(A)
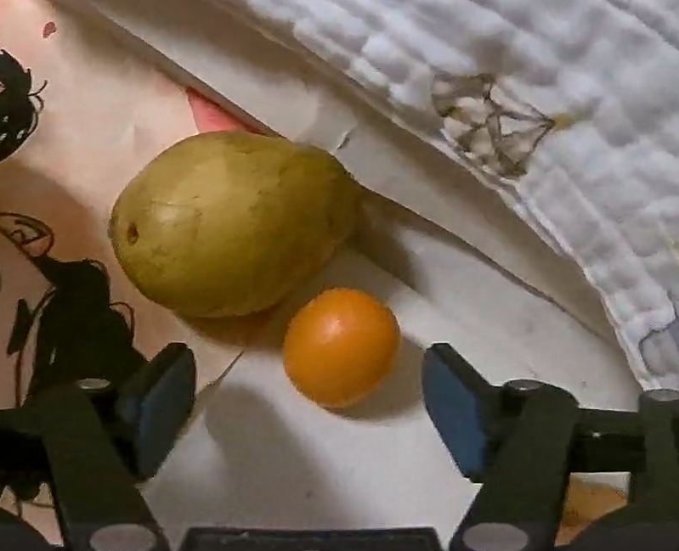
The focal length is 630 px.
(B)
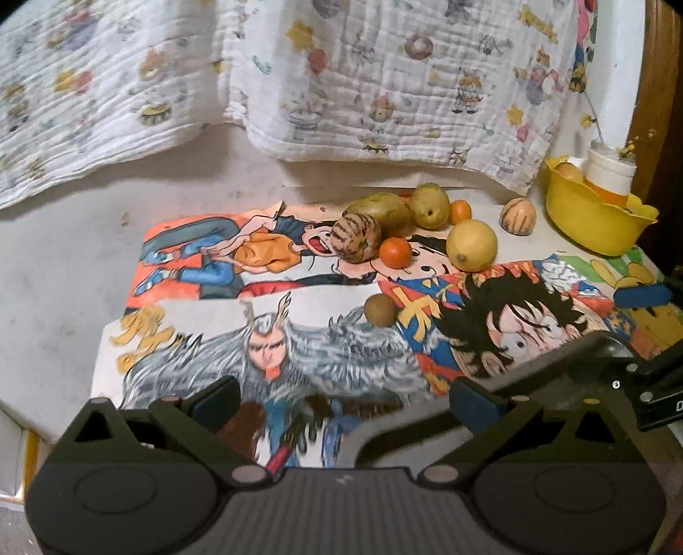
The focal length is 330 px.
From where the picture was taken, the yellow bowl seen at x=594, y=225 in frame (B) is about 36.0 centimeters away.
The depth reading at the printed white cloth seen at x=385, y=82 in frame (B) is 31.2 centimeters.
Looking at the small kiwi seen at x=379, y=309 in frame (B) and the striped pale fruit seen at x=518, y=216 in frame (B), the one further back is the striped pale fruit.
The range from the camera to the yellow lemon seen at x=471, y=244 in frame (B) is 30.9 centimeters.
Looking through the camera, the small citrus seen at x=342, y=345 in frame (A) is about 17.4 centimeters away.
